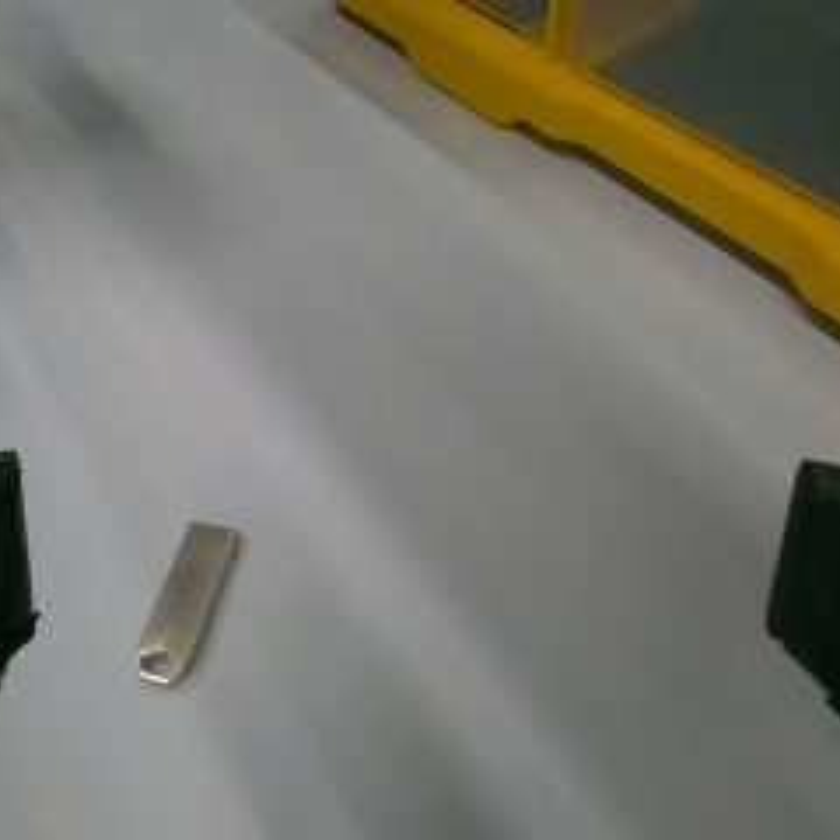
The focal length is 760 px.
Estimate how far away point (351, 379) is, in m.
0.207
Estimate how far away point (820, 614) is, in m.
0.083
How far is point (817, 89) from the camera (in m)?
0.175
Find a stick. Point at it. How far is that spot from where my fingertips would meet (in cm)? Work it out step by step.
Where the fingertips would meet: pixel (380, 478), depth ~ 11.2 cm
Stick: pixel (187, 600), depth ~ 17.3 cm
Forward = object depth - fingertip depth = 17.3 - 11.2 = 6.1 cm
Right of the fingertips ~ -3.9 cm
Down from the fingertips ~ 3.2 cm
Total distance = sqrt(forward**2 + right**2 + down**2) = sqrt(6.1**2 + (-3.9)**2 + 3.2**2) = 7.9 cm
